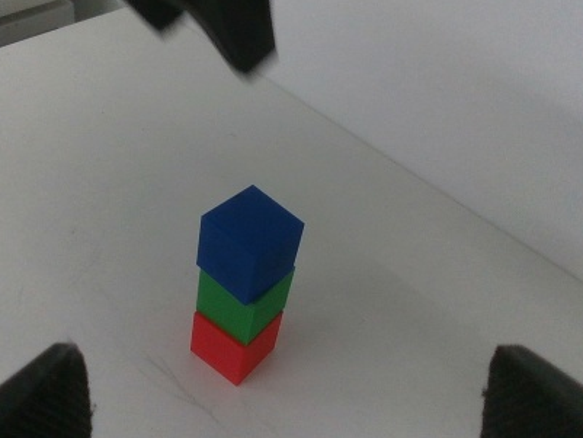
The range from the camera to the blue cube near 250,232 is 422 mm.
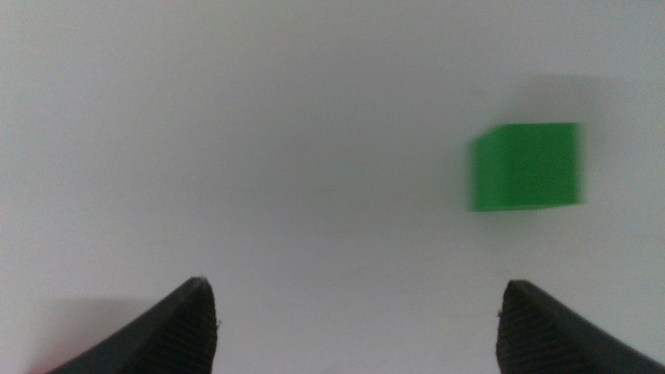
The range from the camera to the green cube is 274 mm.
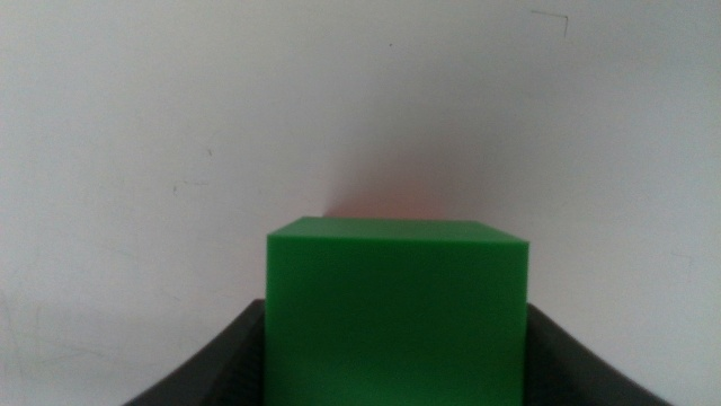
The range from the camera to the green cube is 105 mm.
